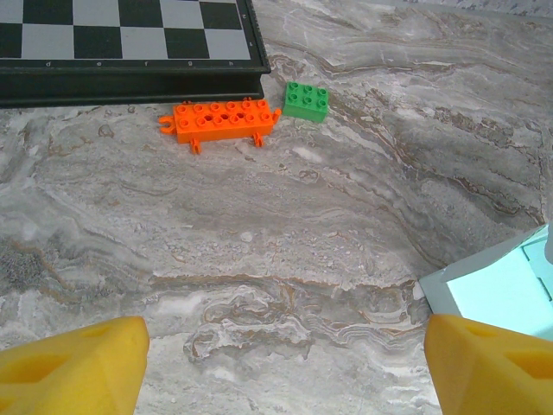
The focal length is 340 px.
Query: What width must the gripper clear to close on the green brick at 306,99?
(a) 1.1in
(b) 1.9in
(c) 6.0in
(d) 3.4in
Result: b
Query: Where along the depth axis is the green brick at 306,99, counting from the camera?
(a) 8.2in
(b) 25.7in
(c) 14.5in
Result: c
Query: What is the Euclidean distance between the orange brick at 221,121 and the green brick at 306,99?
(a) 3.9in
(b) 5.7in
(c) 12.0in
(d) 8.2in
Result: a
